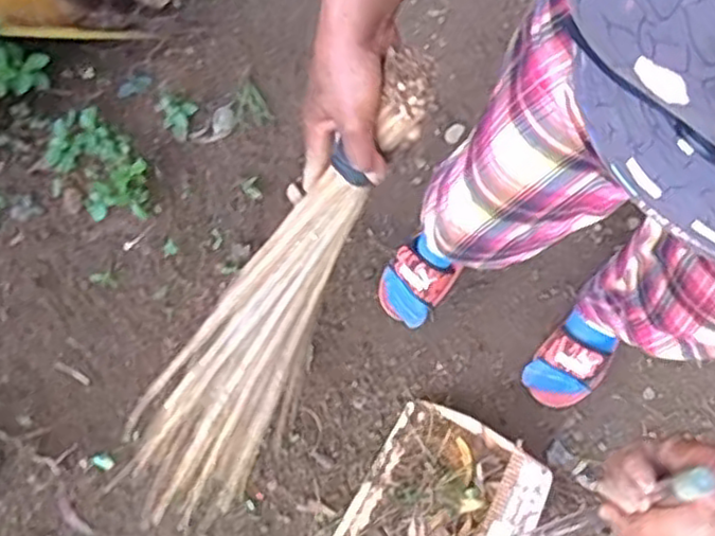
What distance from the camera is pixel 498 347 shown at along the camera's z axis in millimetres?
1256

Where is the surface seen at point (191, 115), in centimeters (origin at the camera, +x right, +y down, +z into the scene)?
(-28.3, -26.0, 128.9)

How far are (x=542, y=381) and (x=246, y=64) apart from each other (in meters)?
0.762

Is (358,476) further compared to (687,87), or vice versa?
(358,476)

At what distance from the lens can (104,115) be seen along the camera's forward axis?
4.324ft

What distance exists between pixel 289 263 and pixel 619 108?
0.355 m

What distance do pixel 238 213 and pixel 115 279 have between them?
0.759 ft

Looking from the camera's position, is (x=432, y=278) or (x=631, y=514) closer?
(x=631, y=514)

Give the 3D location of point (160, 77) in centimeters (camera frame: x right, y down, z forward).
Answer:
(-34.8, -33.8, 134.4)

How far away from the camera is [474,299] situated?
4.178ft

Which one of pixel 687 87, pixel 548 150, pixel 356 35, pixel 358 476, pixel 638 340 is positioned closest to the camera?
pixel 687 87

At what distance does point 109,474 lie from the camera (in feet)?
3.969

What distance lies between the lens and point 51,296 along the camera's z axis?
1.274 meters

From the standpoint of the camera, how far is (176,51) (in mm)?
1355

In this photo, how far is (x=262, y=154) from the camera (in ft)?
4.364

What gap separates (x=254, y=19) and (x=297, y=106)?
0.184 metres

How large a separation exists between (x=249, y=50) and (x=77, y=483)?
78.5 centimetres

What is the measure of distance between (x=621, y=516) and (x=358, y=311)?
2.616 ft

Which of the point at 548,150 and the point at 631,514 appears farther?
the point at 548,150

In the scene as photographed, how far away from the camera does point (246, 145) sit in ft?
4.351

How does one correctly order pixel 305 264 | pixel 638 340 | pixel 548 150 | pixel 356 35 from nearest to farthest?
1. pixel 356 35
2. pixel 548 150
3. pixel 305 264
4. pixel 638 340

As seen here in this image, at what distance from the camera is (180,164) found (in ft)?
4.290

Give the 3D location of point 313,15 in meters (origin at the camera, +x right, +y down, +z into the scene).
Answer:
(-0.081, -0.466, 1.375)
